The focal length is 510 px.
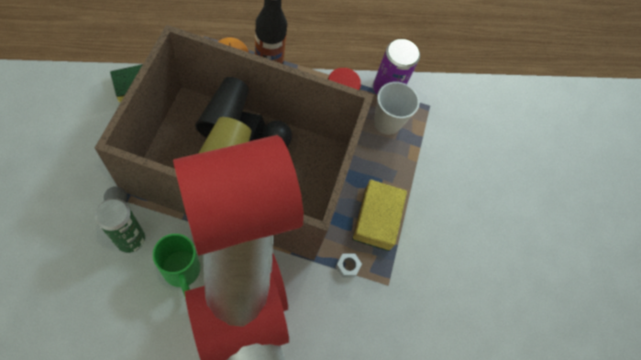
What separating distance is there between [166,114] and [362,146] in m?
0.394

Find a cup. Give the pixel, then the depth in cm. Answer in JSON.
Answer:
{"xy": [395, 104], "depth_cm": 104.6}

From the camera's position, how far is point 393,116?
963 mm

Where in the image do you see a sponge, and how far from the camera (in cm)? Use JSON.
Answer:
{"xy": [380, 215], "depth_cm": 92.8}

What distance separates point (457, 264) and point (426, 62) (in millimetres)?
1237

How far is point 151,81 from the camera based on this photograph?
87.2 cm

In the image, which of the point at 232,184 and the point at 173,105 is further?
the point at 173,105

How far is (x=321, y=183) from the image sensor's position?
3.214 ft

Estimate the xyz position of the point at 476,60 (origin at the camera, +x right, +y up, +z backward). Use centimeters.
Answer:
(61.4, 47.1, -205.0)

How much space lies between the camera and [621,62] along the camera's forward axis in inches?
84.26

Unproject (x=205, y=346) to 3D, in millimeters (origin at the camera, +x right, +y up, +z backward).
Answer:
(-127, -185, -558)

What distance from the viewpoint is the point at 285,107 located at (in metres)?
0.974

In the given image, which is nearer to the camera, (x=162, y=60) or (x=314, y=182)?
(x=162, y=60)

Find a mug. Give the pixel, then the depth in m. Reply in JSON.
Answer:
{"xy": [175, 259], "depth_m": 0.883}

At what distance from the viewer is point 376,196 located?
3.092 feet

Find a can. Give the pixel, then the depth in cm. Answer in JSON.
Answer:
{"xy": [397, 63], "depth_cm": 97.2}

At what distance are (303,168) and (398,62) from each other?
0.268 meters

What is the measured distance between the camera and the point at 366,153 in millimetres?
1023

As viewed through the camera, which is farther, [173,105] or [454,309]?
[173,105]

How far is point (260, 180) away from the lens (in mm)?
457

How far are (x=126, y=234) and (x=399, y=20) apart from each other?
1607 millimetres
